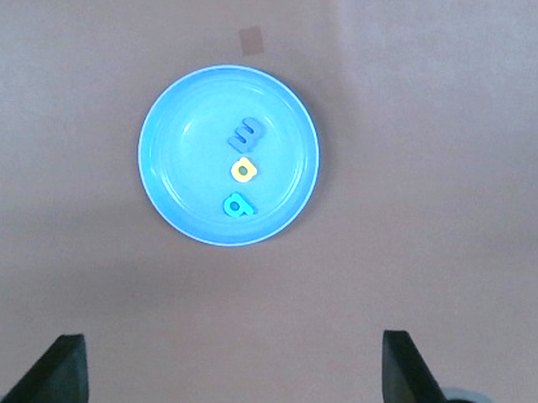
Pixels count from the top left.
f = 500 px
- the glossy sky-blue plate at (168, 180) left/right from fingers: Left: 4 inches
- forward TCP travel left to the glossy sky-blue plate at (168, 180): 16 inches
